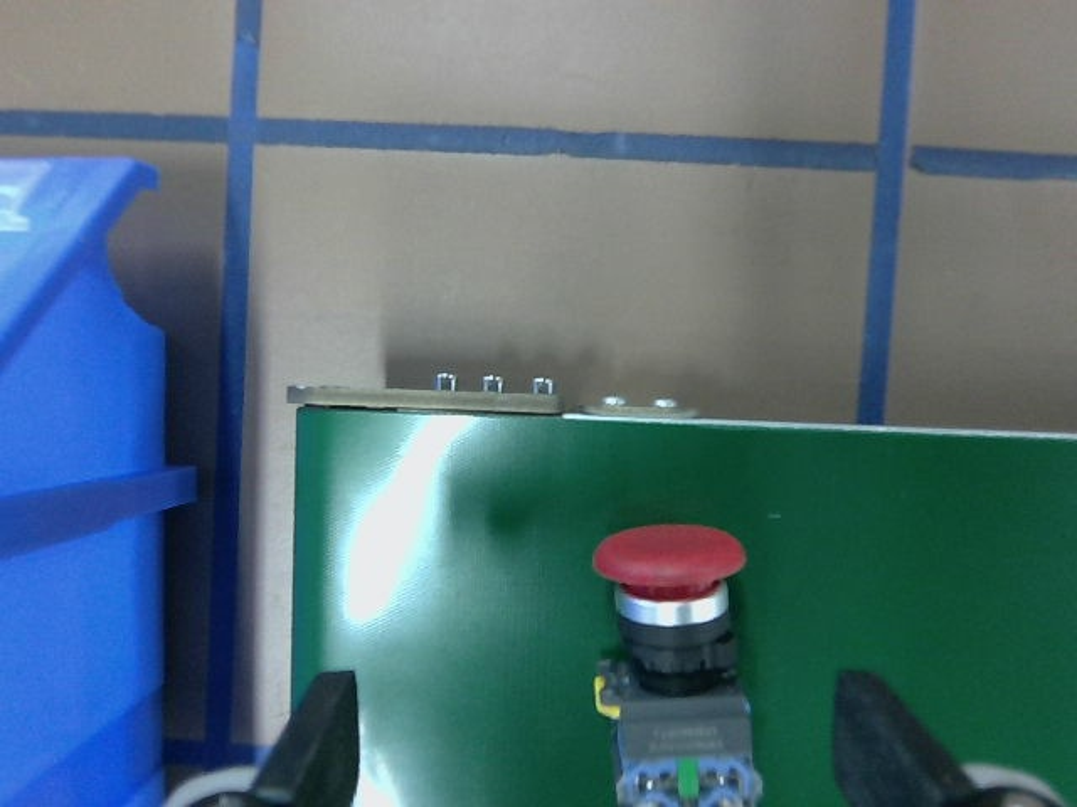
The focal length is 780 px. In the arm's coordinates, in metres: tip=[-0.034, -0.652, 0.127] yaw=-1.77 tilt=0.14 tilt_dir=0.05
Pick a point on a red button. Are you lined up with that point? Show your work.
Red button: pixel (663, 562)
Going straight down, the gripper lands at: (596, 610)
Offset right in the image ≈ 0.018 m
Offset up in the image ≈ 0.015 m
Image right, in the arm's axes = (cos(yaw), sin(yaw)) = (cos(-1.77), sin(-1.77)) = (-0.198, -0.980)
Image up, in the arm's axes = (-sin(yaw), cos(yaw)) = (0.980, -0.198)
Move = offset right * image right + offset up * image up = 0.018 * (-0.198, -0.980) + 0.015 * (0.980, -0.198) = (0.011, -0.021) m
Target = tip + move = (-0.034, -0.652) + (0.011, -0.021) = (-0.023, -0.673) m
Length of the move = sqrt(0.011^2 + (-0.021)^2) = 0.024 m
Lined up (within 0.02 m)? 0.024 >= 0.02, so no
